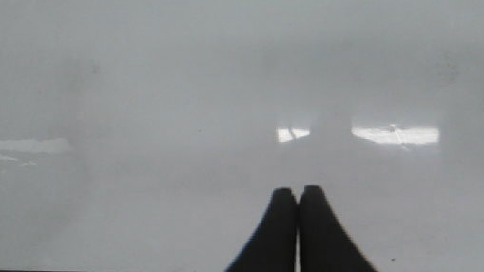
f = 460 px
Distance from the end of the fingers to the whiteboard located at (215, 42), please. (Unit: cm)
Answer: 20.4 centimeters
